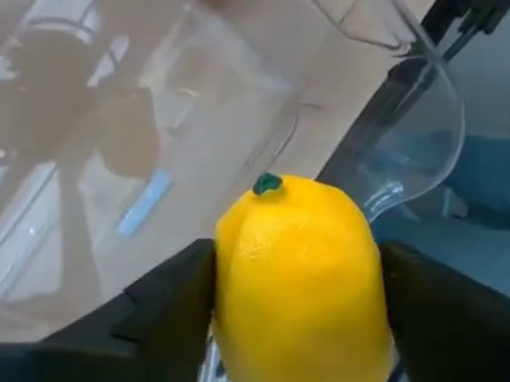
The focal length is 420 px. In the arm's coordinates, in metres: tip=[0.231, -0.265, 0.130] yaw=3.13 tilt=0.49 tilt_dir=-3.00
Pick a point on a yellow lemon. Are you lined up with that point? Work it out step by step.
Yellow lemon: pixel (298, 294)
Spot straight below the gripper: (302, 260)
Offset right in the picture ≈ -0.013 m
Offset up in the picture ≈ 0.003 m
Picture right, in the arm's axes = (cos(yaw), sin(yaw)) = (cos(3.13), sin(3.13)) = (-1.000, 0.012)
Picture up, in the arm's axes = (-sin(yaw), cos(yaw)) = (-0.012, -1.000)
Move = offset right × picture right + offset up × picture up = -0.013 × (-1.000, 0.012) + 0.003 × (-0.012, -1.000) = (0.013, -0.003) m
New position = tip + move = (0.231, -0.265) + (0.013, -0.003) = (0.244, -0.268) m
Length of the move = √(0.013² + (-0.003)²) = 0.013 m
Lined up (within 0.02 m)? 0.013 < 0.02, so yes
